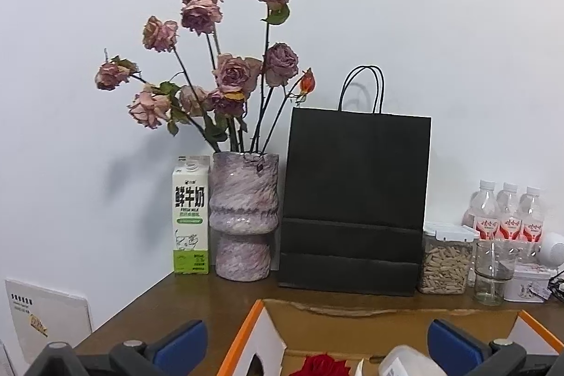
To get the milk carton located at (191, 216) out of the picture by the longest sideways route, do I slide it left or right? Right
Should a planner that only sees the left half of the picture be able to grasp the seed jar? No
